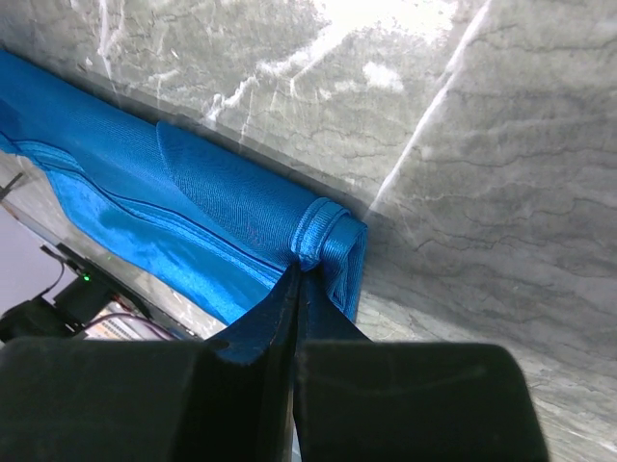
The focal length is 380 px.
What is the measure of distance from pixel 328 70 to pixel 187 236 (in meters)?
0.133

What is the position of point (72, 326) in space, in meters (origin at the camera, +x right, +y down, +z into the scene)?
(-0.349, 0.141, 0.539)

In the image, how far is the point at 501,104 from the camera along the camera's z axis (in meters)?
0.067

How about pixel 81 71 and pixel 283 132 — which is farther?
pixel 81 71

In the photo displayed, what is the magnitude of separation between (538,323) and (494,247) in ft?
0.094

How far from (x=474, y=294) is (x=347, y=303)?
45 mm

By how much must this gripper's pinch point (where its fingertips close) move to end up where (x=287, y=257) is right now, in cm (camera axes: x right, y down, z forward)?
(-0.4, -0.9, -2.8)

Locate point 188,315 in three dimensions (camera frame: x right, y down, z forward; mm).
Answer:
(-138, 94, 410)

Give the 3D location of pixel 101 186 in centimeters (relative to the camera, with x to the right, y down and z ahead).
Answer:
(-11.7, -2.3, 20.6)

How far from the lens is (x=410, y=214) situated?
0.100 metres

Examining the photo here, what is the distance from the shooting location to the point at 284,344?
0.076m

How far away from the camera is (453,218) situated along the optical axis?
0.092m

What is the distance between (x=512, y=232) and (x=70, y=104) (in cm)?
16.8

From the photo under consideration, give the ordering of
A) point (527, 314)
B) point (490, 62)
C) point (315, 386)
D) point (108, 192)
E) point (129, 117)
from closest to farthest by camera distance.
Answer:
point (315, 386) → point (490, 62) → point (527, 314) → point (129, 117) → point (108, 192)

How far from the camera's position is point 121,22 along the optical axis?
11.3cm

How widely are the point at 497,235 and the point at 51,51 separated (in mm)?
179

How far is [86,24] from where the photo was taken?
0.407 feet

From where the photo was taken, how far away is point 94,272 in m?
0.556

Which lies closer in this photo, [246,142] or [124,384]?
[124,384]

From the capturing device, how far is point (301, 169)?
113mm

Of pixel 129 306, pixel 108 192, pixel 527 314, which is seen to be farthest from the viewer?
pixel 129 306

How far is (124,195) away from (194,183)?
0.308 feet

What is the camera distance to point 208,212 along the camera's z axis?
0.429 feet

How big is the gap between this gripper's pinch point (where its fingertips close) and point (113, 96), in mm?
104

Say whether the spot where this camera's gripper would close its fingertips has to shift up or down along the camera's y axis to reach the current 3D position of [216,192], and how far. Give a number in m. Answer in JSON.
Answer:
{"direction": "up", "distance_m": 0.030}

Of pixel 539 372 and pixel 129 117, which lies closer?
pixel 539 372

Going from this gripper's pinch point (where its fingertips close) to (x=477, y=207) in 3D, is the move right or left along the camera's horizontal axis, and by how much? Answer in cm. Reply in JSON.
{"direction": "right", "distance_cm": 4.2}
